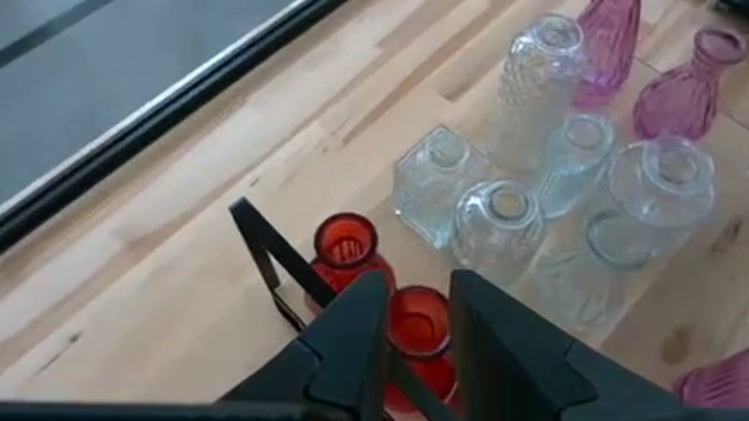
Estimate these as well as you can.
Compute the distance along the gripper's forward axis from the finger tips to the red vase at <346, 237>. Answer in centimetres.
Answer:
20.3
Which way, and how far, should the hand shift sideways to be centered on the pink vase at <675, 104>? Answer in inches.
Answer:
8.8 right
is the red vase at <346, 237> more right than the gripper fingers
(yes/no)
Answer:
no
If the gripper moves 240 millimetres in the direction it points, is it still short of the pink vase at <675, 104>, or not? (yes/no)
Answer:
yes
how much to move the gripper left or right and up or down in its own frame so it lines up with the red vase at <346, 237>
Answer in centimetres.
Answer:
2.8 left / 7.8 down
